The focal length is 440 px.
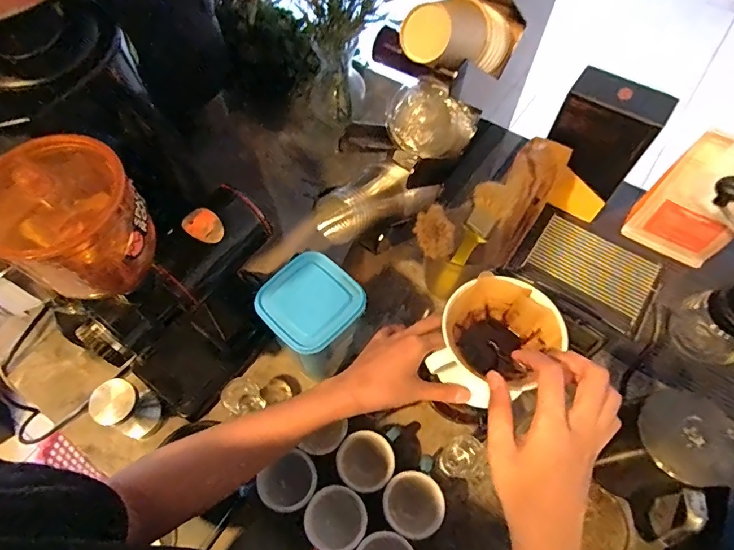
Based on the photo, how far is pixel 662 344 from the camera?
615 mm

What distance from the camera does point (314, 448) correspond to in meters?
0.49

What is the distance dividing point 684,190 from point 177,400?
709 millimetres

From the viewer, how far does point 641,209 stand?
26.18 inches

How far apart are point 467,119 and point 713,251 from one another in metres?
0.39

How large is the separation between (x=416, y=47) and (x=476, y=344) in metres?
0.31

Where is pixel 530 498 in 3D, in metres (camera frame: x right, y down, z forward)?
(0.119, 0.164, 0.326)

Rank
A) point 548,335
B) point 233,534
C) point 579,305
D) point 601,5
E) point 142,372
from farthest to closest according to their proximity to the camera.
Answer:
point 601,5
point 579,305
point 142,372
point 233,534
point 548,335

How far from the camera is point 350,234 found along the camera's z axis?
529mm

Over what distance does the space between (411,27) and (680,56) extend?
2344 mm

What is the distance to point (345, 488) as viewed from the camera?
462 millimetres

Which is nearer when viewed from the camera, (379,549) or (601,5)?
(379,549)

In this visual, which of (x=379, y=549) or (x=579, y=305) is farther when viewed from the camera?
(x=579, y=305)

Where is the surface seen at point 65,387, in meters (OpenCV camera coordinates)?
(-0.396, 0.147, 0.556)

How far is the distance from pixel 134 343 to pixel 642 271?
629 millimetres

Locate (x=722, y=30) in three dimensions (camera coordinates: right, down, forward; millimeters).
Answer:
(1641, -1130, 2167)

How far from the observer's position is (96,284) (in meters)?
0.34

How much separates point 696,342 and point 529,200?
278mm

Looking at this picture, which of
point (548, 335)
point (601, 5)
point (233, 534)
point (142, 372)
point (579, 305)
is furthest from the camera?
point (601, 5)

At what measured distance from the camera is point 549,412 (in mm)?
336

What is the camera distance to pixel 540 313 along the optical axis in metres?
0.45

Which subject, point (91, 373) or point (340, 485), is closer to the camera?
point (340, 485)

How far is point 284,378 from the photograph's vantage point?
1.903 ft
